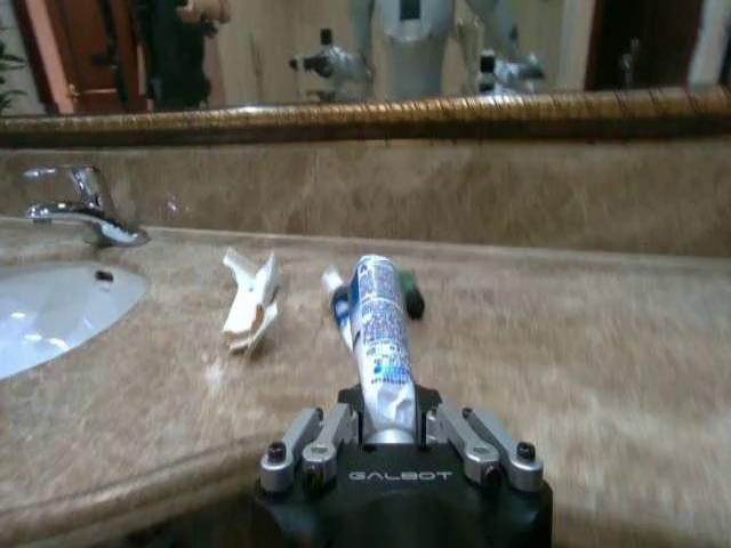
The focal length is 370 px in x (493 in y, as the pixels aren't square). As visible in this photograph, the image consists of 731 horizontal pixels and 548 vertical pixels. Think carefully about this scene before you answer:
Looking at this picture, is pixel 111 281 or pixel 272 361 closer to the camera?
pixel 272 361

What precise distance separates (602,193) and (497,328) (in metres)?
0.257

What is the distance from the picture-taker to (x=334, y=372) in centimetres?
39.1

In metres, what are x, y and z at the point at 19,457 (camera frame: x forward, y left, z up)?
(0.327, 0.307, -0.116)

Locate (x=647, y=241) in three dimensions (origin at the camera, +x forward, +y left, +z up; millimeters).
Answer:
(541, -410, 45)

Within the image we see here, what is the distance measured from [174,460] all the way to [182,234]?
1.704ft

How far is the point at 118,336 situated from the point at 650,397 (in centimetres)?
59.6

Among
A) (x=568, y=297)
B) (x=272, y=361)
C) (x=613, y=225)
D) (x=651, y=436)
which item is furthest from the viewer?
(x=613, y=225)

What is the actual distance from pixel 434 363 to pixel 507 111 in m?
0.314

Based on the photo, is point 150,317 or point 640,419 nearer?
point 640,419

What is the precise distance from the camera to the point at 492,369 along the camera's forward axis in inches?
15.05

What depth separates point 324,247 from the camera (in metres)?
0.654

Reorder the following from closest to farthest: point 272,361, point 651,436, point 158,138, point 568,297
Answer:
point 651,436, point 272,361, point 568,297, point 158,138

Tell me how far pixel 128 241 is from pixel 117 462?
0.504 meters

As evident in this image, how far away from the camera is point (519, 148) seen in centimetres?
55.4

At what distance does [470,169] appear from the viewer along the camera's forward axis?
0.583 m

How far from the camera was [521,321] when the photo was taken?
0.445 m

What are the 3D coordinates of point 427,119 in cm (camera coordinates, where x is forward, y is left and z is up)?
(57.0, -9.2, 18.8)

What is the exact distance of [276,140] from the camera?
65.9 cm

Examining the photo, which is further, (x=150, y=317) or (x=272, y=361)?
(x=150, y=317)

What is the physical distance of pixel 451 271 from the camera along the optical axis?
22.03 inches

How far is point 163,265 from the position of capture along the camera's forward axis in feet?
2.088

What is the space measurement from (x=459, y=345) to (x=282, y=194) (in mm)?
413
